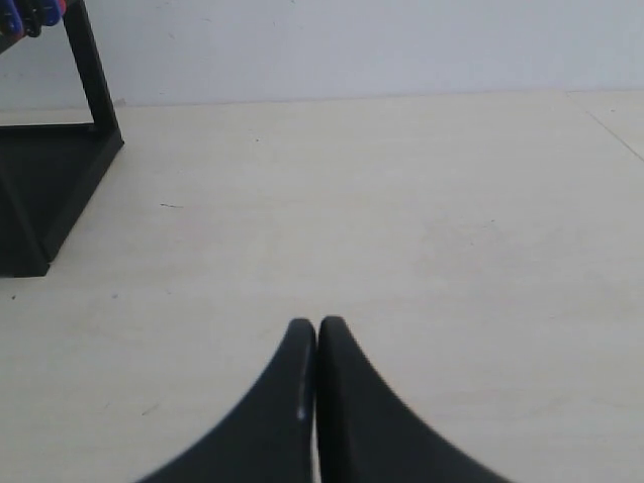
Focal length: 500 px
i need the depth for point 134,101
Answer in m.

0.662 m.

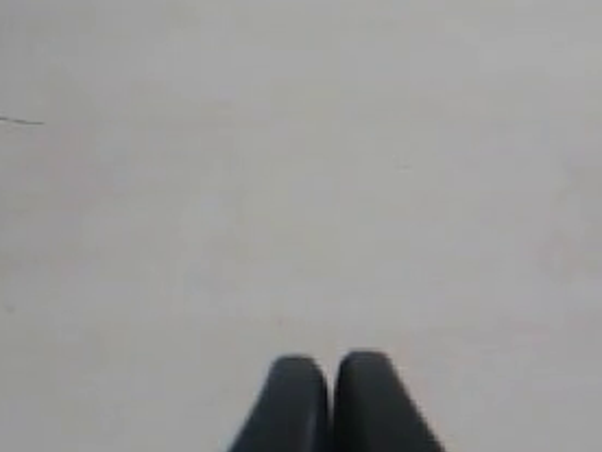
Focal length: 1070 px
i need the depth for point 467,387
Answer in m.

0.354 m.

